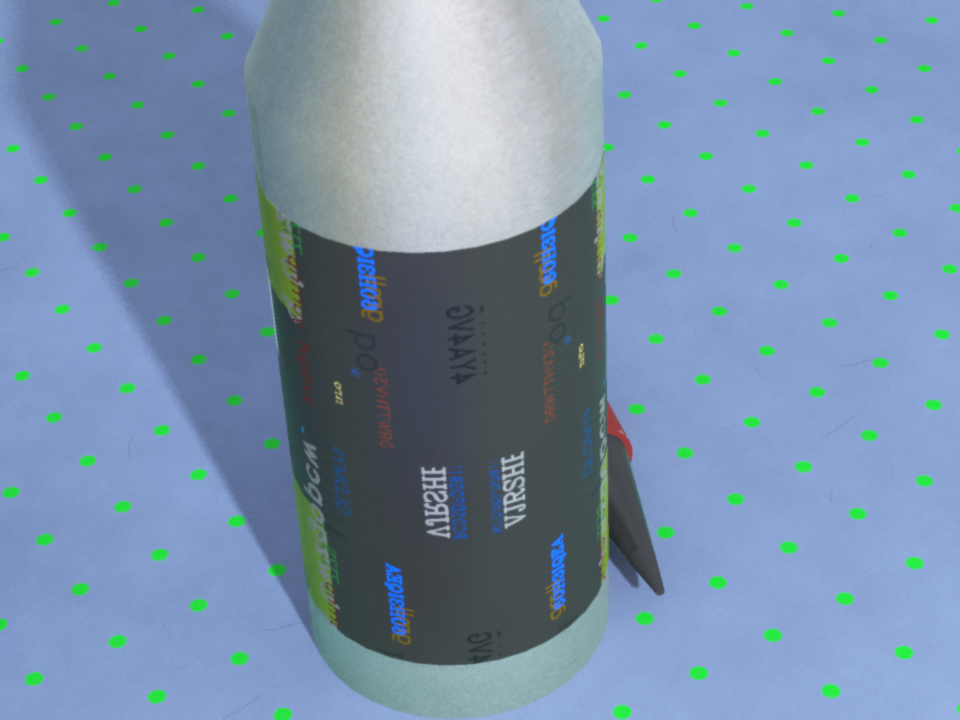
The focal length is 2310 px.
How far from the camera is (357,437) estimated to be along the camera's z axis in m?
0.412

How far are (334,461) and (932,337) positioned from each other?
18.0cm

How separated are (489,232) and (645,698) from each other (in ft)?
0.387

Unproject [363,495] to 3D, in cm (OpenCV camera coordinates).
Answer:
(-2.1, 2.5, 42.1)

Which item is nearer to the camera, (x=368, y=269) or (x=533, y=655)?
(x=368, y=269)

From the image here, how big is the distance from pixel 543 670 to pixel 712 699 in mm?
34

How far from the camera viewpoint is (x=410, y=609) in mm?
435

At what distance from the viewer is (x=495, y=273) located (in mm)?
387

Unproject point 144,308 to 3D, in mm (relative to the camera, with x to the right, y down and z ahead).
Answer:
(-82, -13, 561)

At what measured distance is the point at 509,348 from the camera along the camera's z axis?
1.306 ft

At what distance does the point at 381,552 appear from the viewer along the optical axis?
1.403 feet

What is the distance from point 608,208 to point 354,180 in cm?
21.8

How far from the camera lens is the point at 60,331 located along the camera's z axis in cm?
55.6

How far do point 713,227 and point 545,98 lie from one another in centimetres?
20.8

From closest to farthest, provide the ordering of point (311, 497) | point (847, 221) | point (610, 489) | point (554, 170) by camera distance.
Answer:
1. point (554, 170)
2. point (311, 497)
3. point (610, 489)
4. point (847, 221)

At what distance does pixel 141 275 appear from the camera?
57.2cm

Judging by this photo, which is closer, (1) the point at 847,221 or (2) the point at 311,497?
(2) the point at 311,497

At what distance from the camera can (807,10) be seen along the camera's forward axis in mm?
659

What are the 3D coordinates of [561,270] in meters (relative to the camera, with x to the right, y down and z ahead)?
(0.014, -0.015, 0.396)

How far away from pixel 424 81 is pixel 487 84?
1.0 centimetres

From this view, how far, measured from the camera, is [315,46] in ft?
1.221

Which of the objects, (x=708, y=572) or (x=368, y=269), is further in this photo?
(x=708, y=572)

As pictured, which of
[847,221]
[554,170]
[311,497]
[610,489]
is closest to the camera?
[554,170]
